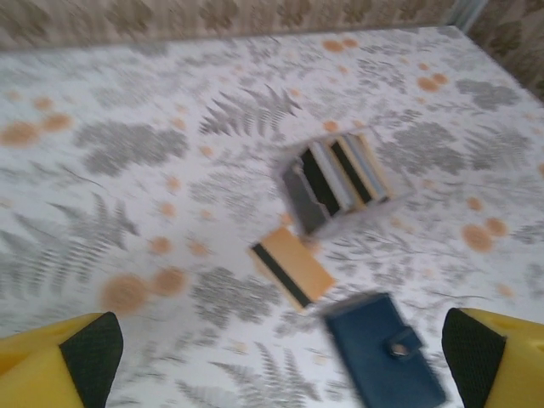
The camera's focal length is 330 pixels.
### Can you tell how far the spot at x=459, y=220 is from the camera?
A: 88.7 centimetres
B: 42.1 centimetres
B: 42.1 centimetres

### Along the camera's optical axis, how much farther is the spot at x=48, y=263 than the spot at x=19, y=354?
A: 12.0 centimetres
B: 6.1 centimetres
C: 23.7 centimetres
C: 23.7 centimetres

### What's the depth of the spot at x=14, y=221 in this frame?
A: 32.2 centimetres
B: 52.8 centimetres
A: 32.2 centimetres

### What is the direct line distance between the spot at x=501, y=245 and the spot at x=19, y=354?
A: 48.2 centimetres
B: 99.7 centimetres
A: 48.2 centimetres

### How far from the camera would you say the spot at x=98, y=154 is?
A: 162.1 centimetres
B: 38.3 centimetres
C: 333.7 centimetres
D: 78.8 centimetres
B: 38.3 centimetres

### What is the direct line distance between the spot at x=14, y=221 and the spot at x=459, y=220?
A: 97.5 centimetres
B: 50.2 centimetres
B: 50.2 centimetres

